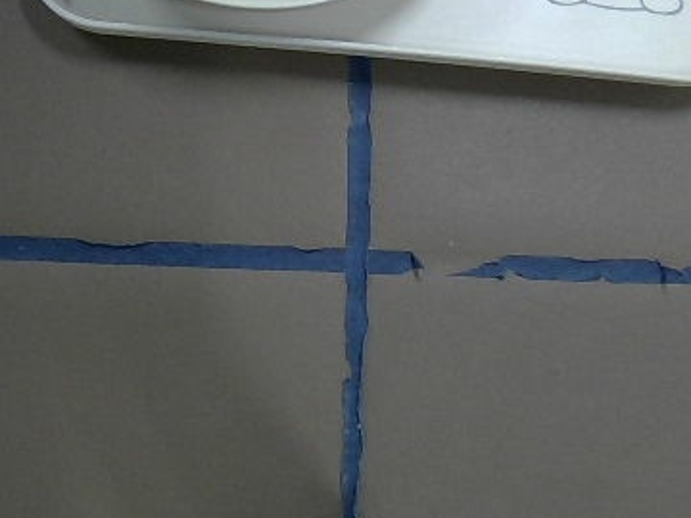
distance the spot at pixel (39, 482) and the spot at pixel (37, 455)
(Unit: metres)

0.010 metres.

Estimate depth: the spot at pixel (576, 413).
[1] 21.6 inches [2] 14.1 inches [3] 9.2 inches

2

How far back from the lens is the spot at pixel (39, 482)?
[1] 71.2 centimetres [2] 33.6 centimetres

2

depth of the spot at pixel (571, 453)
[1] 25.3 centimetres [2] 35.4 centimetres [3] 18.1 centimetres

2

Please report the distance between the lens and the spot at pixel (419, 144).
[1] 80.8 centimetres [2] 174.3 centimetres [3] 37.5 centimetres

3

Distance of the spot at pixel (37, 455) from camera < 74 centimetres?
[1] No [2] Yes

2

